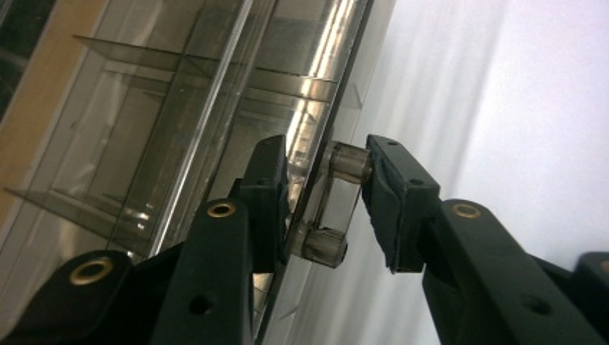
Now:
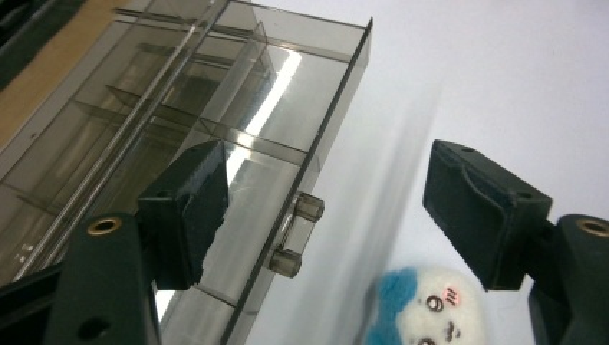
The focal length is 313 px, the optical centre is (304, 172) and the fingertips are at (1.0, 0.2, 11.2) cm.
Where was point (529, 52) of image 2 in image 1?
out of view
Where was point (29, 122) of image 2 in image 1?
[64, 110]
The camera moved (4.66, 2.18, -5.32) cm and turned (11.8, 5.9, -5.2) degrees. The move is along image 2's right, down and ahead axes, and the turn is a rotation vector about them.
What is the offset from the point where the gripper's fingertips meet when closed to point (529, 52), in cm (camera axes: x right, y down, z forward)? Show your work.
Same point in image 1: out of view, so can't triangulate
Estimated depth ≈ 25.2 cm
Right of the camera ≈ 18.3 cm
Down from the camera ≈ -9.8 cm
From the fingertips = (right, down, depth) - fingertips = (18.3, -9.8, 25.2) - (1.0, 0.2, 11.2) = (17.3, -10.0, 14.0) cm
Between the fingers? no
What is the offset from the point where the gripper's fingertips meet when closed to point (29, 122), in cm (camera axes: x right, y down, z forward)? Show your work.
Same point in image 1: (64, 110)
Lens distortion: small
Without the rotation = (64, 110) rotated by (-11.8, -5.9, 5.2) degrees = (20, 149)
Parallax in y = 149 - 122 = 27 px
Pixels from centre = 149 - 172 = -23 px
Depth = (focal length × move down - pixels from centre × move ahead) / parallax = (313 × 2.18 - (-23) × (-5.32)) / 27 = (682.34 - 122.36) / 27 = 559.98 / 27 = 20.7 cm
Right of the camera ≈ -18.4 cm
Down from the camera ≈ -3.3 cm
From the fingertips = (right, down, depth) - fingertips = (-18.4, -3.3, 20.7) - (1.0, 0.2, 11.2) = (-19.4, -3.5, 9.5) cm
Between the fingers? no
